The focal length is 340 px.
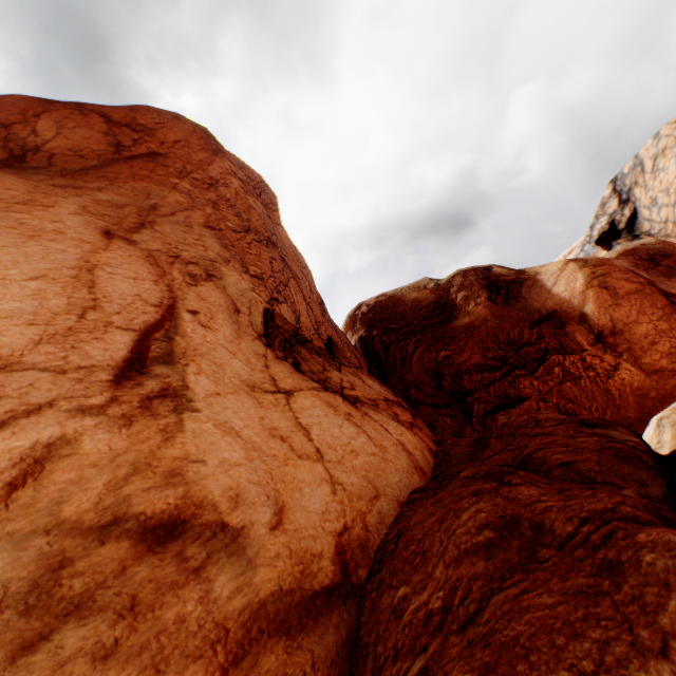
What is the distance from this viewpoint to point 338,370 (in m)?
9.13

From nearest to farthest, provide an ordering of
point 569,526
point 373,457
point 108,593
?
point 569,526, point 108,593, point 373,457

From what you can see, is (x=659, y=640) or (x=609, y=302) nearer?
(x=659, y=640)

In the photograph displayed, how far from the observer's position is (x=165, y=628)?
3.46m

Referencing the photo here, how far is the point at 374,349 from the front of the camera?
19.8m

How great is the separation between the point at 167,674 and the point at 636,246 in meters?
24.1

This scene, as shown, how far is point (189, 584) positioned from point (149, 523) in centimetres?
82

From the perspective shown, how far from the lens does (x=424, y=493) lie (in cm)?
586

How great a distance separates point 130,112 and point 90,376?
939 cm

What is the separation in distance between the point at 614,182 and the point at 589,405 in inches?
959

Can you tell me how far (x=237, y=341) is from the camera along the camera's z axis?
7.05m

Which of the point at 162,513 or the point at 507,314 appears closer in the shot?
the point at 162,513

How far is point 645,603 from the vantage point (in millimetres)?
2215

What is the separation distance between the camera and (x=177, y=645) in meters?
3.40

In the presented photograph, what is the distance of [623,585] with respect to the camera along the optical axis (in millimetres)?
2348

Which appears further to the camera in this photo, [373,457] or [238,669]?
[373,457]

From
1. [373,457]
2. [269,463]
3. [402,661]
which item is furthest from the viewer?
[373,457]

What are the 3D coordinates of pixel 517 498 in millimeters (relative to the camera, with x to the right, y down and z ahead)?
(1933, 1727, 3648)

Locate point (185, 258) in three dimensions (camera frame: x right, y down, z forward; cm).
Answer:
(-333, -174, 738)

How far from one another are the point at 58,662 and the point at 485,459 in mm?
5438

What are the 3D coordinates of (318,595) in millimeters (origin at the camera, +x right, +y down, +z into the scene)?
(-243, 3192, 4195)

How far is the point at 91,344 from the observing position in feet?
16.4

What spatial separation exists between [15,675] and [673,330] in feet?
67.2
